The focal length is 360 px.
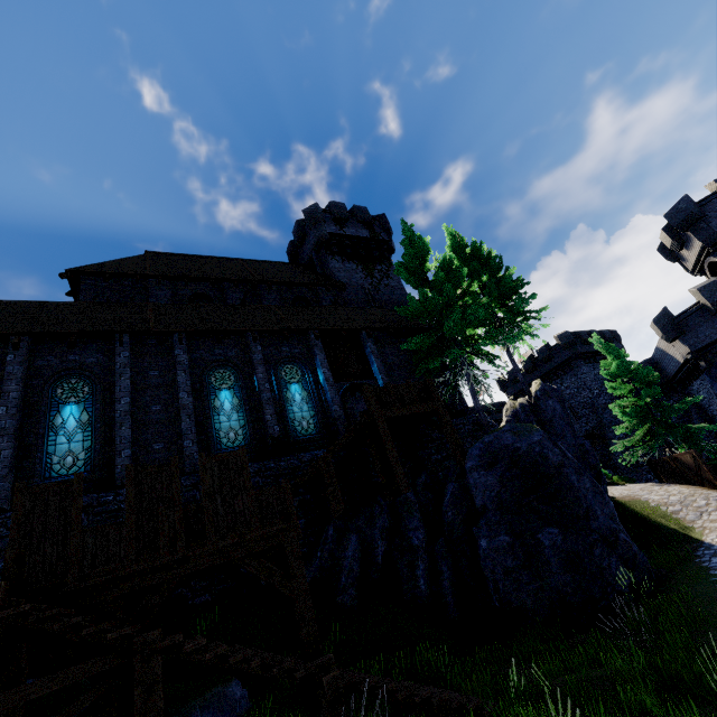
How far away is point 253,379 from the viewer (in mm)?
15562

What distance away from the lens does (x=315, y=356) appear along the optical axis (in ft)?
56.7

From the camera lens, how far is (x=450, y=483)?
1363 cm

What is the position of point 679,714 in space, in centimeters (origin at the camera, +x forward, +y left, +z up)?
(536, -479, -531)

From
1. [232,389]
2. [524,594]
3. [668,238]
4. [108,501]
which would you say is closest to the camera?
[108,501]

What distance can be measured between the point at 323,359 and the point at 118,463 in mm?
8869

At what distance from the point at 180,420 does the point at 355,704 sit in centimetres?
1003

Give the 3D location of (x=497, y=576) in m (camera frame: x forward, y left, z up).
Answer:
(11.96, -4.65, -7.27)

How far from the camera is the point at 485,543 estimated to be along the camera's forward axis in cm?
1214

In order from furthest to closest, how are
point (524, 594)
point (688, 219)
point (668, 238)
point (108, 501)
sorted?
point (668, 238)
point (688, 219)
point (524, 594)
point (108, 501)

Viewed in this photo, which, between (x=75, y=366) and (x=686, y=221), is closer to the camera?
(x=75, y=366)

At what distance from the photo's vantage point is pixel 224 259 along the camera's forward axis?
87.2 ft

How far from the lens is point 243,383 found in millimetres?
15250

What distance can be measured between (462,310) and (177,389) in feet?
41.9

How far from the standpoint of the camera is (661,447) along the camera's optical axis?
113 feet

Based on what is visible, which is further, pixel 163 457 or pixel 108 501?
pixel 163 457

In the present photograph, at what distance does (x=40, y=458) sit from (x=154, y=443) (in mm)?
3069

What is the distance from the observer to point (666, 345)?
2852 cm

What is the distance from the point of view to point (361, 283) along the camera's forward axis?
26734 millimetres

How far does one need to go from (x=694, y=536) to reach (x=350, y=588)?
557 inches

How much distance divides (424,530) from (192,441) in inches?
350

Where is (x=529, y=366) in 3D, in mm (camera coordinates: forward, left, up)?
(43688, -20820, -1024)

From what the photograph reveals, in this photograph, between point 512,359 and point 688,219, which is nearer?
point 512,359
